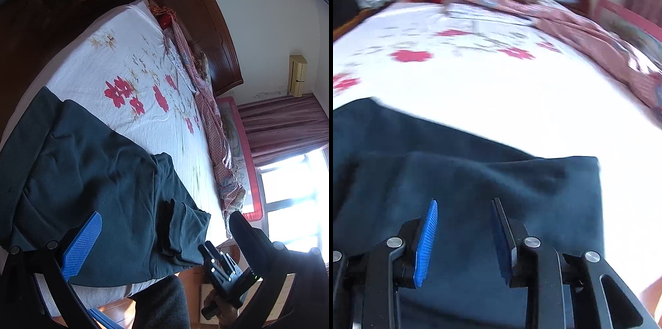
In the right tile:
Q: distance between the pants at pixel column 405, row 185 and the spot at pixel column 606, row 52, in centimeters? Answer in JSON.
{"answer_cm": 86.8}
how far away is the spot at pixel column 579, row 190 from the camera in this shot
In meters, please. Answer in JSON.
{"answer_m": 0.233}
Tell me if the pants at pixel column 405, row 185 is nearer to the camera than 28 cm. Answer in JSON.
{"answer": true}
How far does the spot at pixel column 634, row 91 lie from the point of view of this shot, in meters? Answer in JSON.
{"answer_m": 0.584}
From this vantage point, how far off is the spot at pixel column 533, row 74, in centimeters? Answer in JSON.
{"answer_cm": 47.2}
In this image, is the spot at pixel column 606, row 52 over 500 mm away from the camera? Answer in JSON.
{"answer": true}
